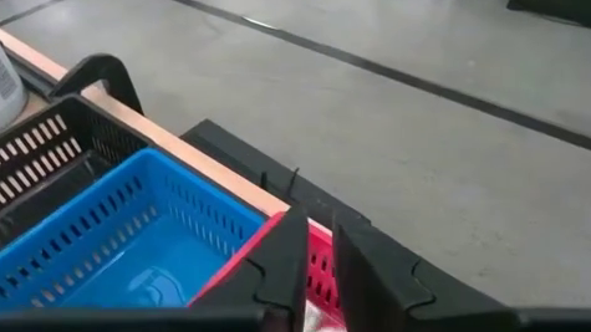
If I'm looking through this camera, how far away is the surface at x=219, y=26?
222.1 centimeters
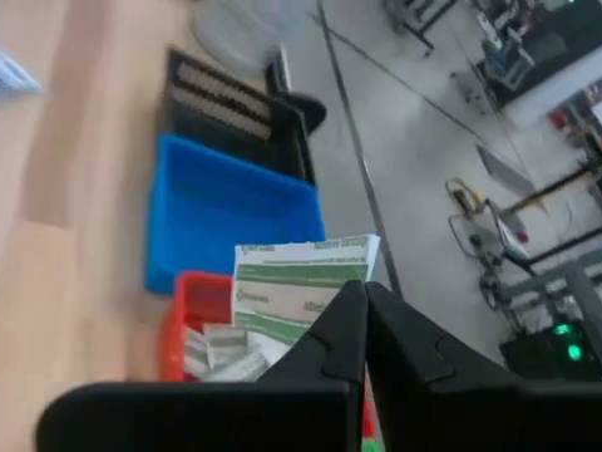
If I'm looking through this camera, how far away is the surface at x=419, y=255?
233.4 centimeters
